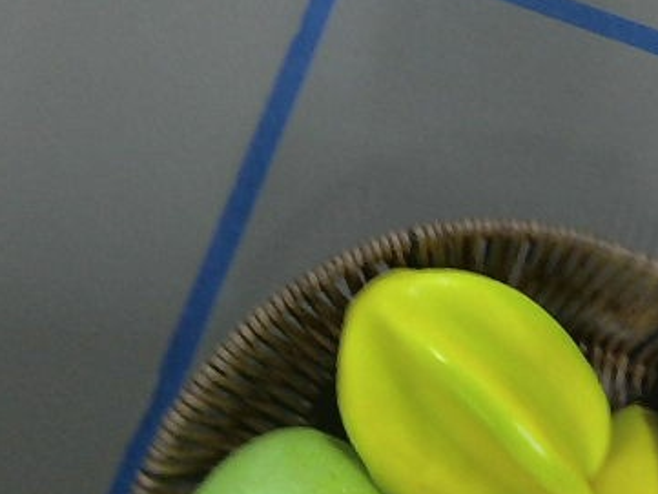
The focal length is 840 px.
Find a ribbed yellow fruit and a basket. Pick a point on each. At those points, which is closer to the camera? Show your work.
Ribbed yellow fruit: pixel (476, 414), depth ≈ 23.2 cm
Basket: pixel (629, 308), depth ≈ 27.4 cm
Comparison: 23.2 < 27.4
Answer: ribbed yellow fruit
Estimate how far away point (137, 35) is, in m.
0.31
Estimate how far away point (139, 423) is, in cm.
29.9
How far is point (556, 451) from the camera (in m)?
0.23
